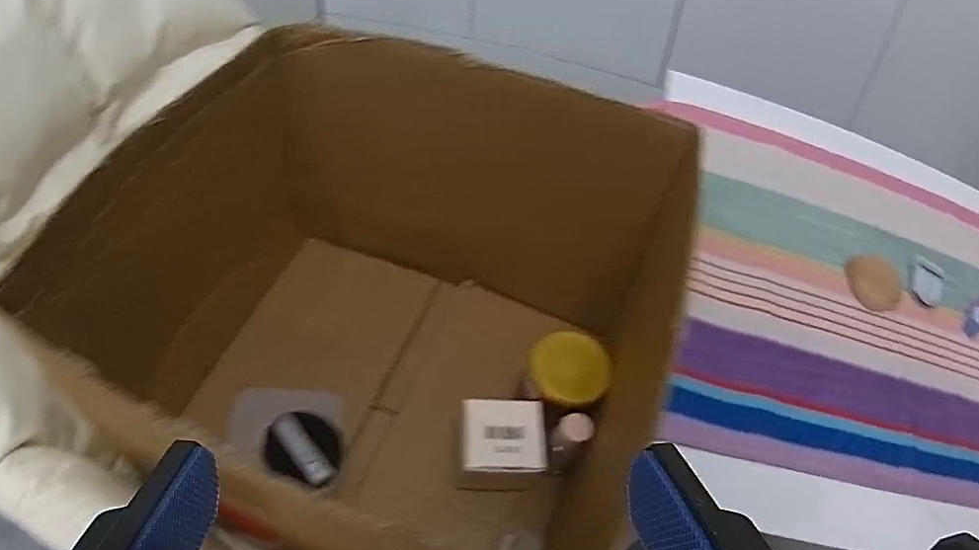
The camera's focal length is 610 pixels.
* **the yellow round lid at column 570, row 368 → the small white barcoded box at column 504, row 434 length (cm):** 6
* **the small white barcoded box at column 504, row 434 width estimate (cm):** 5
